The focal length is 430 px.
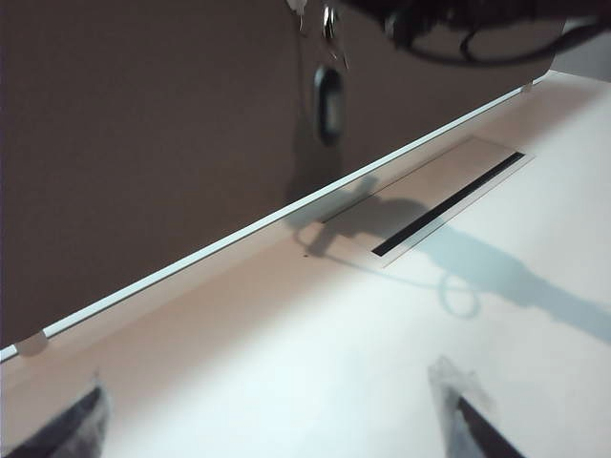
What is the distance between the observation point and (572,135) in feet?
2.47

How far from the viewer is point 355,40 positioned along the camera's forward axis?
1.616 feet

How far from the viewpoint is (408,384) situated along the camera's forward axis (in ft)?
1.17

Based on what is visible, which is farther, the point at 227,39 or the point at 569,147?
the point at 569,147

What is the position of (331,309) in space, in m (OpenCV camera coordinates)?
(0.018, 0.078, 0.424)

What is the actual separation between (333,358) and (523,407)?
153 mm

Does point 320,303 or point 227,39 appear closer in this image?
point 227,39

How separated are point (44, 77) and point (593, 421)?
46.7 cm

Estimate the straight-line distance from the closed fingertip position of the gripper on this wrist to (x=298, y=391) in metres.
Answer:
0.27

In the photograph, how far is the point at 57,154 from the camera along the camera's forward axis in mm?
319

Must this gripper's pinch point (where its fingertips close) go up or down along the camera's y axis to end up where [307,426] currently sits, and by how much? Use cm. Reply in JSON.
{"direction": "down", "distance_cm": 11.0}

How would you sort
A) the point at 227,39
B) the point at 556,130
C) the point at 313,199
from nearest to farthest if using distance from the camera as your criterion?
the point at 227,39 → the point at 313,199 → the point at 556,130

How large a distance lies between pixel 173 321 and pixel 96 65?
229 millimetres

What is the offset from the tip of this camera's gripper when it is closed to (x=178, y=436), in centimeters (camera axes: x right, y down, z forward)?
(-9.1, 11.5, 22.7)

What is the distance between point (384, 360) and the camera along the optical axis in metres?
0.38

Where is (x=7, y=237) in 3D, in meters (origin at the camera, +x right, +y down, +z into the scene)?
(-0.226, 0.005, 0.321)

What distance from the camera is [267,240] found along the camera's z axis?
0.51 m

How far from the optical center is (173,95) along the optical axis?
36.5cm

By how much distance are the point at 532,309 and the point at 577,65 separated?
855mm

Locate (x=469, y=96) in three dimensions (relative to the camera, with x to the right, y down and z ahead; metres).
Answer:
(0.267, -0.229, 0.746)

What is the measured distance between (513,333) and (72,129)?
405 millimetres

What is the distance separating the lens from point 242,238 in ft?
1.70

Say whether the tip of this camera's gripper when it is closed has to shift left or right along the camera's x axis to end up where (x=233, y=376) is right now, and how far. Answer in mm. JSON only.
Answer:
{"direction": "left", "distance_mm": 58}

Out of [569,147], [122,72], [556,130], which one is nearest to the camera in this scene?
[122,72]

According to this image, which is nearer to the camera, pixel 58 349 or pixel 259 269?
pixel 58 349

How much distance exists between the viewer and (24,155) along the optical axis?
303 mm
